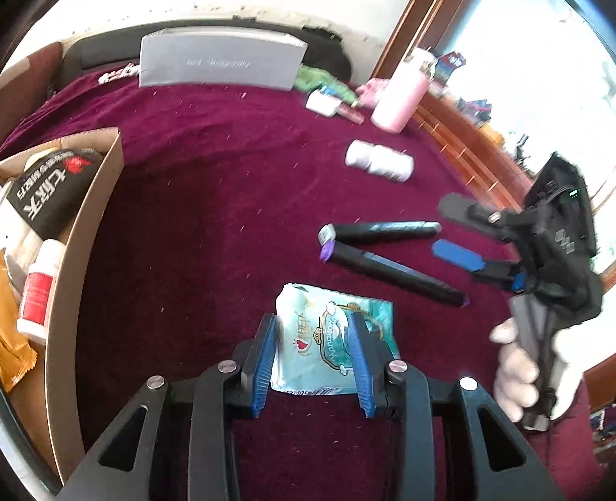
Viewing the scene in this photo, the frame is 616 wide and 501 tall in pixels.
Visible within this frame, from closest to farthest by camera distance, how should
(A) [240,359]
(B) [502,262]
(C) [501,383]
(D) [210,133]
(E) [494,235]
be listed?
(A) [240,359] → (E) [494,235] → (C) [501,383] → (B) [502,262] → (D) [210,133]

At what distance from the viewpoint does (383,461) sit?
10.0cm

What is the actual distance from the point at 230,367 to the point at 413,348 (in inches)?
5.32

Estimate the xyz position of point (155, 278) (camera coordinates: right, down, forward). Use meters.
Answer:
(-0.094, 0.016, 0.128)

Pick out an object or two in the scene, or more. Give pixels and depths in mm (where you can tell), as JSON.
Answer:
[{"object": "open cardboard box", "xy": [91, 220]}, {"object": "light-blue tissue pack", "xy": [320, 304], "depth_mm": 124}, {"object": "white charger", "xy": [320, 102], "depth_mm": 338}, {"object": "white bottle", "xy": [379, 161], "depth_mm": 254}, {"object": "pink bottle", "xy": [397, 102], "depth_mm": 359}, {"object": "grey box", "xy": [217, 62], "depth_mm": 291}]

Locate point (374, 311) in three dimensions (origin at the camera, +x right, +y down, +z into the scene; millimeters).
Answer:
(40, 37, 140)

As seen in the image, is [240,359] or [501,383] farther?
[501,383]

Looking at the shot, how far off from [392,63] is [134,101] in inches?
62.74

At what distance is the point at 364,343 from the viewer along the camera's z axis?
0.303 ft

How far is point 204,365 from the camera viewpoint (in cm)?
11.0

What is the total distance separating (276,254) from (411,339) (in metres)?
0.117

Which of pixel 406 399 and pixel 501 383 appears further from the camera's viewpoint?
pixel 501 383

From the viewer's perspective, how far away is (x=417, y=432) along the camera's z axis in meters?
0.045

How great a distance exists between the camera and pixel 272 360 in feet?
0.313

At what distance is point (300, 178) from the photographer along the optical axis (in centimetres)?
22.6

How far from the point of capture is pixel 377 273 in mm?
172

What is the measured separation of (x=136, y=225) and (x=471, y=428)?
0.684 feet

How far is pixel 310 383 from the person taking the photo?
0.336 feet
